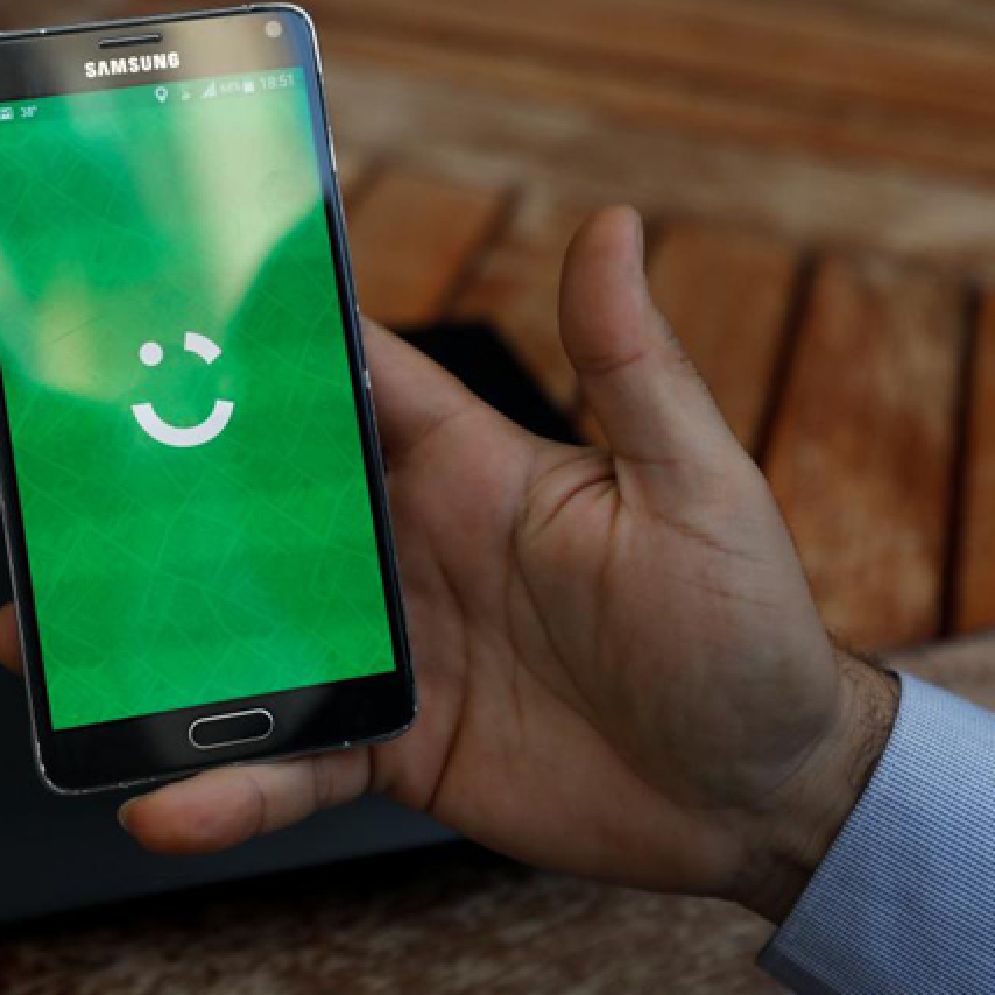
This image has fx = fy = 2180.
Relative to the camera, the samsung smartphone at (173, 397) sits at a depth of four hundred fifty-eight millimetres.
